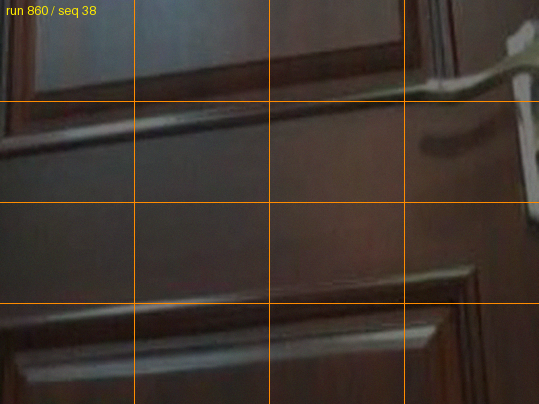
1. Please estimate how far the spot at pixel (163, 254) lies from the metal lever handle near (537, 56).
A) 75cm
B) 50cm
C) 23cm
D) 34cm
D
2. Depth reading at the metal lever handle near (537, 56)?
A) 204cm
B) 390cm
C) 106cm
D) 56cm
D
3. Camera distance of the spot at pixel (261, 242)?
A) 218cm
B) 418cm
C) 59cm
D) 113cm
C
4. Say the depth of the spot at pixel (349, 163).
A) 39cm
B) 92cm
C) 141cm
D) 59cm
D
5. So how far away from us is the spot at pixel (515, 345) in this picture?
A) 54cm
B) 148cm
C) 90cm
A
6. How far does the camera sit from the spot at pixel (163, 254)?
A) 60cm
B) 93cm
A
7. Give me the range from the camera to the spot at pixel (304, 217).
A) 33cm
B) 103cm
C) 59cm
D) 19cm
C
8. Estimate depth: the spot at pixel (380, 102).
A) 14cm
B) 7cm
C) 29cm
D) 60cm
D
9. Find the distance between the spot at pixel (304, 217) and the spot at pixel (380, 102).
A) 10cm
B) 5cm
A
